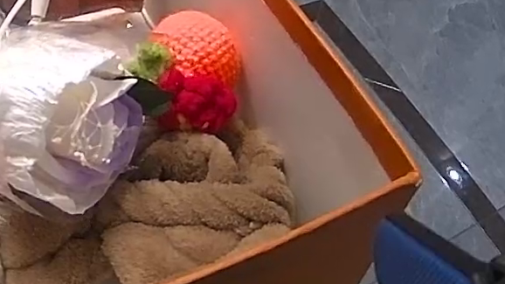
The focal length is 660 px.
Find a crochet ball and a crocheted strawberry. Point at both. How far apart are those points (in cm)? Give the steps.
Crochet ball: pixel (203, 46), depth ~ 26.5 cm
Crocheted strawberry: pixel (203, 106), depth ~ 25.4 cm
Gap across the image ~ 2.3 cm
Depth gap = 26.5 - 25.4 = 1.1 cm
Distance = sqrt(gap across the image**2 + depth gap**2) = sqrt(2.3**2 + 1.1**2) = 2.5 cm
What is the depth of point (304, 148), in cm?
24.1
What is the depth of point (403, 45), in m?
1.45
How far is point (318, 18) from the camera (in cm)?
149.8
